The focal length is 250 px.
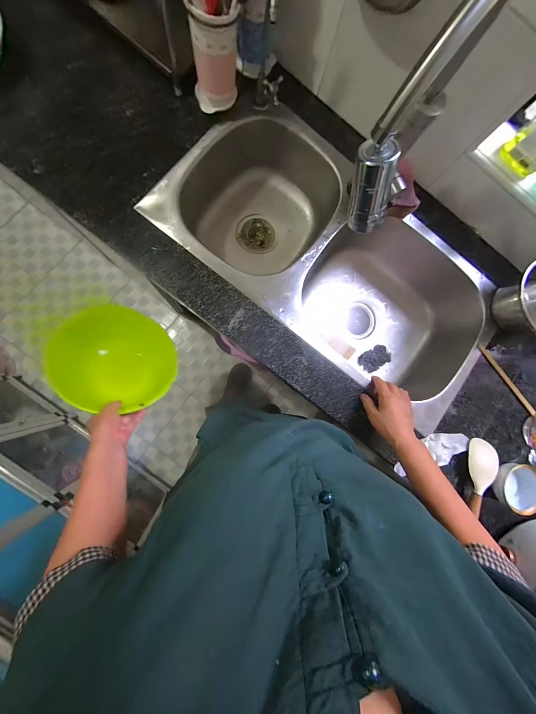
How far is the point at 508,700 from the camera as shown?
0.147 m

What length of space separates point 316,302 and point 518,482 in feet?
2.031

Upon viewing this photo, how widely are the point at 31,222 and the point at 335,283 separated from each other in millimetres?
1552

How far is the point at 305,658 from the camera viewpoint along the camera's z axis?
0.148m

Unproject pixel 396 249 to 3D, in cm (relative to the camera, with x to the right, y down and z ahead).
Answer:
(33.5, -28.1, 64.8)

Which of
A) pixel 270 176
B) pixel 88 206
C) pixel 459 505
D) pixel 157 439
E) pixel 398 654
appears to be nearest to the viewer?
pixel 398 654

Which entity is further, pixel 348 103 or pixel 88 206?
pixel 348 103

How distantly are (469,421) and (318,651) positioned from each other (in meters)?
0.597

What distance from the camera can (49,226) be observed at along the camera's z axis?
4.163ft

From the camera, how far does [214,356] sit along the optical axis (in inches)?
49.79

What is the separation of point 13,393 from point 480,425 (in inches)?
68.16

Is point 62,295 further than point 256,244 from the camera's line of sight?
Yes

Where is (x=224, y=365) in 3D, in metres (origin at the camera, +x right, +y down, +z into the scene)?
(-0.222, 0.046, 1.278)

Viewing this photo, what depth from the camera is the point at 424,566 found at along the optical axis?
20.6cm

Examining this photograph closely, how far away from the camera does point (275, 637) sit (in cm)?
16.1

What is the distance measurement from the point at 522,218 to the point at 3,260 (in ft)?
6.605

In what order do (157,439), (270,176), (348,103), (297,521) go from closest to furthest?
(297,521), (348,103), (270,176), (157,439)

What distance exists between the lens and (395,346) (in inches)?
28.84

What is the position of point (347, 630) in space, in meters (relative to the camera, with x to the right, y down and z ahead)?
(0.050, 0.174, 0.158)

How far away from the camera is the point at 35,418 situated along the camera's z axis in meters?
1.011

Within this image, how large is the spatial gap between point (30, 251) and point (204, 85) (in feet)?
4.298

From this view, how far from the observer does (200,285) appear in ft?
1.661

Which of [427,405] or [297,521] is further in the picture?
[427,405]
